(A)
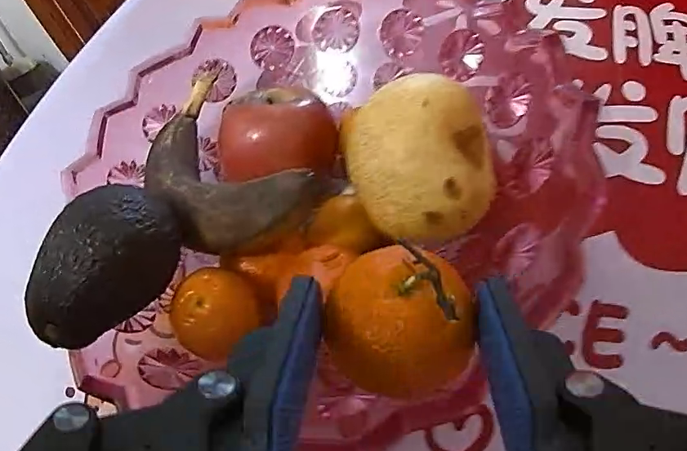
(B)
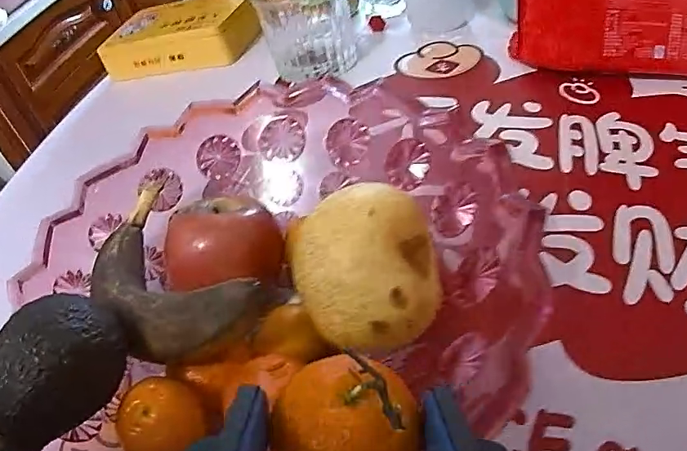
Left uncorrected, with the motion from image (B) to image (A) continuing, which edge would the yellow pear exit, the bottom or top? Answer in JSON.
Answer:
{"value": "top"}
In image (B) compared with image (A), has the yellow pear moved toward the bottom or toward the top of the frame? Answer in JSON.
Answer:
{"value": "toward the bottom"}
